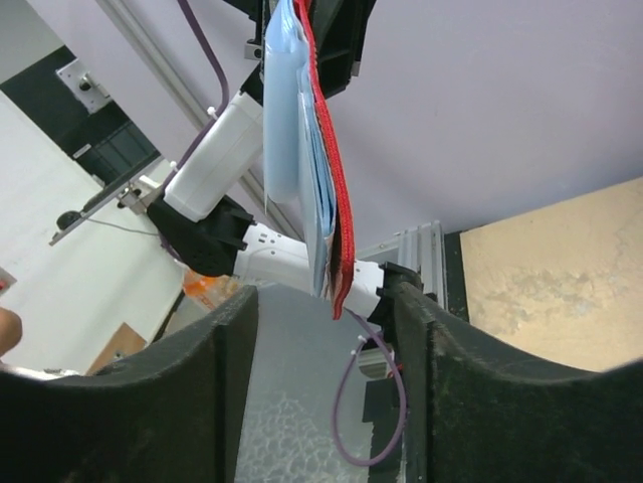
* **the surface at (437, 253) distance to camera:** 75.4 cm.
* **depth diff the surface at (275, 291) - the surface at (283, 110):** 80.2 cm.
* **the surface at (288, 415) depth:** 65.3 cm.
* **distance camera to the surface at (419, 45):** 60.0 cm.
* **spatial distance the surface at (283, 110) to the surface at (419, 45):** 53.3 cm.
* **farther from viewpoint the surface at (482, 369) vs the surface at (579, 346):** The surface at (579, 346).
